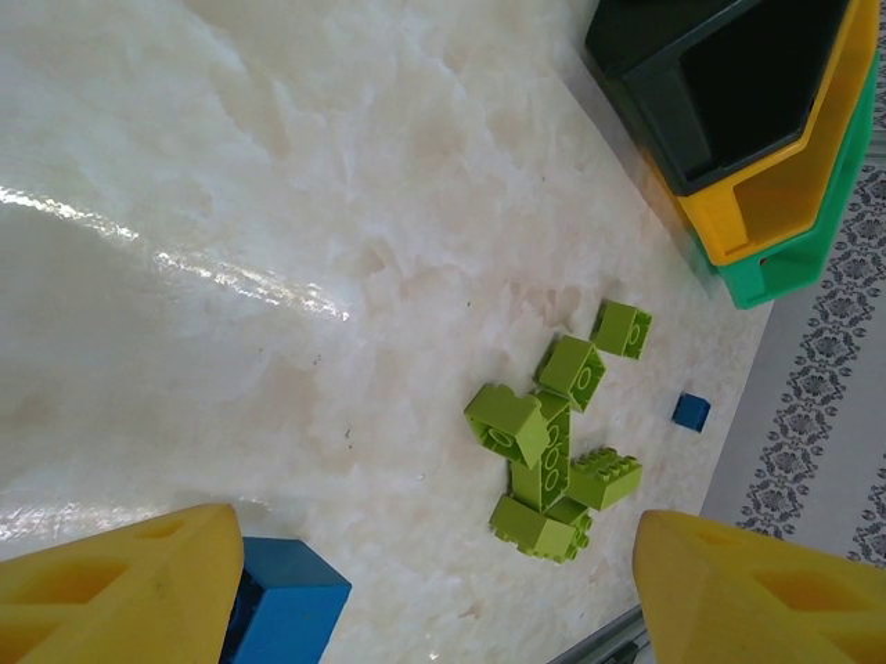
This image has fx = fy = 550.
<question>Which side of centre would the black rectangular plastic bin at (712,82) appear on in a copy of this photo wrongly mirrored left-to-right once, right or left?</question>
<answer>left</answer>
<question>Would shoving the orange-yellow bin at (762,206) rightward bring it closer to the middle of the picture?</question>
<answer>no</answer>
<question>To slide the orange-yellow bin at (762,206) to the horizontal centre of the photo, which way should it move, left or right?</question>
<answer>left</answer>
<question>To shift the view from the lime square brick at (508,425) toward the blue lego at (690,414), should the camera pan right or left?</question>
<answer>right</answer>
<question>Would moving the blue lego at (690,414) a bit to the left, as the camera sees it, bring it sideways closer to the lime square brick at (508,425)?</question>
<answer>yes</answer>
